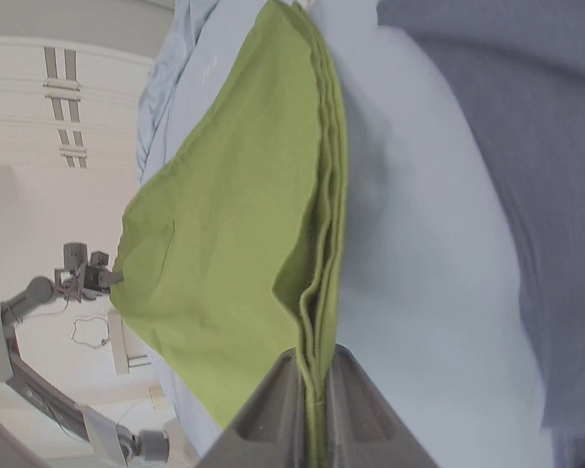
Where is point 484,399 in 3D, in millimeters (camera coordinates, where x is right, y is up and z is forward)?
(66, -58, 58)

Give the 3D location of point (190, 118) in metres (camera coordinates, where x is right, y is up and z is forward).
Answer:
(-0.175, 0.194, 0.367)

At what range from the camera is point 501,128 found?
56 mm

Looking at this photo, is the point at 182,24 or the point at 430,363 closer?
the point at 430,363

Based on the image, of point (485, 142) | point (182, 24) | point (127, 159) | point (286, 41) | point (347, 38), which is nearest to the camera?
point (485, 142)

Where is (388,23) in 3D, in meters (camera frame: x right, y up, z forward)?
(0.043, 0.096, 0.082)

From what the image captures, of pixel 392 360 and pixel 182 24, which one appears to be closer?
pixel 392 360

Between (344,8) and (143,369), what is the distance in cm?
403.0

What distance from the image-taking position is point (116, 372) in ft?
8.261

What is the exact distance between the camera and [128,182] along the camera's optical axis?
2327 millimetres

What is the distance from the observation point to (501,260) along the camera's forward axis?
60 mm

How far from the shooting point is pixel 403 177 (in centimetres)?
8.9

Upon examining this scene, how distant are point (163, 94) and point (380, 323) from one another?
0.841 metres

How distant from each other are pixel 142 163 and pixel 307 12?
122.9cm

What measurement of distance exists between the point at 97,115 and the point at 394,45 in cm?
194.2

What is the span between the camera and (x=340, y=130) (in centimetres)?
10.6

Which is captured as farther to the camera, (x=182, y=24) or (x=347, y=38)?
(x=182, y=24)

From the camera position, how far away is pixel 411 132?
0.281ft

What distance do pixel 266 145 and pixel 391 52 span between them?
9.4 cm

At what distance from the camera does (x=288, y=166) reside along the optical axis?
139mm

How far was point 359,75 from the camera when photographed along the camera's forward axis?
10.5 centimetres

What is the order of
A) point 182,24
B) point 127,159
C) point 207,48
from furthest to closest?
point 127,159 > point 182,24 > point 207,48

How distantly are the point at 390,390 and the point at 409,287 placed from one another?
48 millimetres
